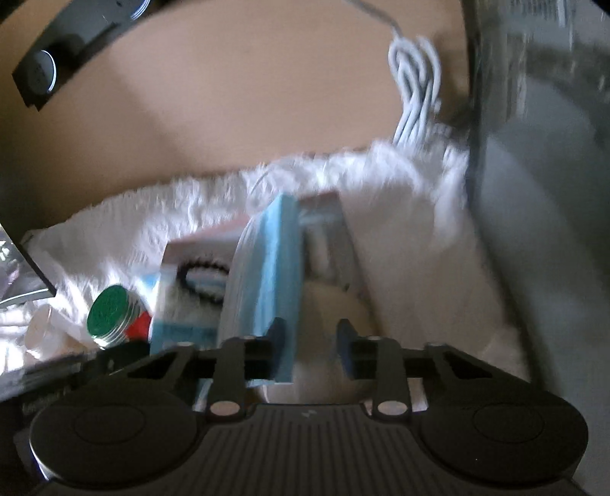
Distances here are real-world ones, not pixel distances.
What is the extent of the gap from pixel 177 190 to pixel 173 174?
25mm

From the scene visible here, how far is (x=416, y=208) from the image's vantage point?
0.852 feet

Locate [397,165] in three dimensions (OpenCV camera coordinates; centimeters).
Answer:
(8.7, -9.1, 25.8)

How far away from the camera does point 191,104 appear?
0.251 metres

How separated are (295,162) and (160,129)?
0.541ft

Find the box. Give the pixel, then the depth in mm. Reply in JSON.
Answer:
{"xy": [325, 201], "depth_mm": 256}

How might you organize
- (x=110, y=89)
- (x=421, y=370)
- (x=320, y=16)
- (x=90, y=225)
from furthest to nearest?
(x=90, y=225) → (x=110, y=89) → (x=320, y=16) → (x=421, y=370)

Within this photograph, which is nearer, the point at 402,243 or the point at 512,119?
the point at 512,119

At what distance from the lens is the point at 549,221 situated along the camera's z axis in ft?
0.429

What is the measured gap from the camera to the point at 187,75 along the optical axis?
0.227 metres

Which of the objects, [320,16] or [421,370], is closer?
[421,370]

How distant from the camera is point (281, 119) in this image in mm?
271

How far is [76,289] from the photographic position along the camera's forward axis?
336 millimetres

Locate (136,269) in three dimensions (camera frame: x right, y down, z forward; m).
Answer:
(-0.224, 0.014, 0.321)

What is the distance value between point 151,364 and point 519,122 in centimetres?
26.1

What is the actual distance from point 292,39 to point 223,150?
0.484 ft

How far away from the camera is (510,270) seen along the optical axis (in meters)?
0.190

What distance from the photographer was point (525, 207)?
157 mm

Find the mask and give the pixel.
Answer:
[272,268]
